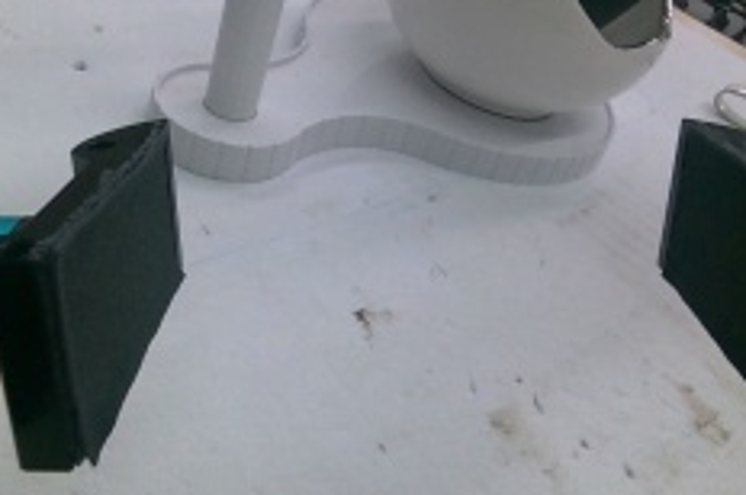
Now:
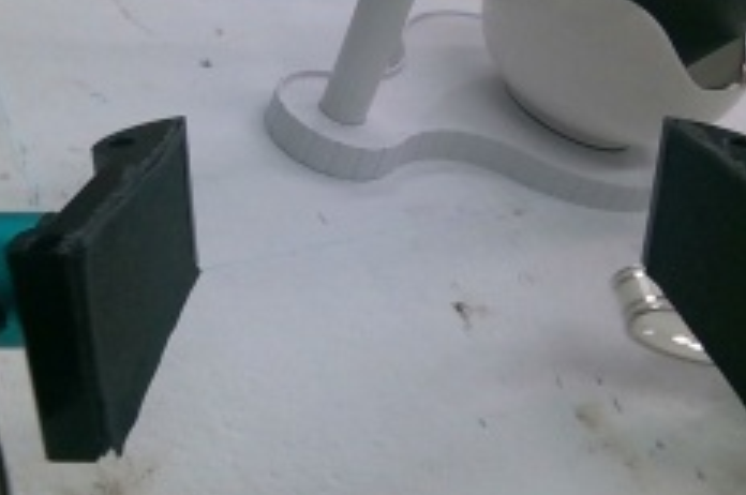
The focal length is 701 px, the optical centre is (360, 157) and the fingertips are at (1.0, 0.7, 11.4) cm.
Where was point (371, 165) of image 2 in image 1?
[263, 163]
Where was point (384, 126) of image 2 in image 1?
[278, 119]
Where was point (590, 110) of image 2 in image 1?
[506, 80]
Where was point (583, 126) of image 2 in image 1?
[501, 98]
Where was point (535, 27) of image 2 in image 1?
out of view
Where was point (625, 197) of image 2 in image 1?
[548, 170]
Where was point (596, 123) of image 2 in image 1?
[514, 93]
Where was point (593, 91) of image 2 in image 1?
[504, 60]
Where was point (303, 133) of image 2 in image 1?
[183, 135]
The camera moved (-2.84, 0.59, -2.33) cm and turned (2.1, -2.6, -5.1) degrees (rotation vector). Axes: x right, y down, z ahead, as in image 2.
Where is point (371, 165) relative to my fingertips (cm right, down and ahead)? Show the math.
In image 1: (263, 163)
Lens distortion: small
With the camera's turn undone = (263, 163) rotated by (-2.1, 2.6, 5.1) degrees = (294, 181)
Shift in x = 294 − 371 = -77 px
Pixels from centre = 294 − 360 = -66 px
Depth = (focal length × move right − pixels from centre × move ahead) / shift = (701 × (-2.84) − (-66) × (-2.33)) / (-77) = (-1990.84 − 153.78) / (-77) = -2144.62 / (-77) = 27.9 cm
Right of the camera = (x − centre x) × depth / focal length = (371 − 360) × 27.9 / 701 = 0.4 cm
Down from the camera = (y − centre y) × depth / focal length = (165 − 157) × 27.9 / 701 = 0.3 cm
Offset = (right, down, depth) − fingertips = (0.4, 0.3, 27.9) − (1.0, 0.7, 11.4) = (-0.6, -0.4, 16.5) cm
Between the fingers? no
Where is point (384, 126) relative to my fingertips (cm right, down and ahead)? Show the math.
In image 1: (278, 119)
Lens distortion: small
With the camera's turn undone = (278, 119) rotated by (-2.1, 2.6, 5.1) degrees = (313, 139)
Shift in x = 313 − 384 = -71 px
Pixels from centre = 313 − 360 = -47 px
Depth = (focal length × move right − pixels from centre × move ahead) / shift = (701 × (-2.84) − (-47) × (-2.33)) / (-71) = (-1990.84 − 109.51) / (-71) = -2100.35 / (-71) = 29.6 cm
Right of the camera = (x − centre x) × depth / focal length = (384 − 360) × 29.6 / 701 = 1.0 cm
Down from the camera = (y − centre y) × depth / focal length = (126 − 157) × 29.6 / 701 = -1.3 cm
Offset = (right, down, depth) − fingertips = (1.0, -1.3, 29.6) − (1.0, 0.7, 11.4) = (0.0, -2.0, 18.2) cm
Between the fingers? no
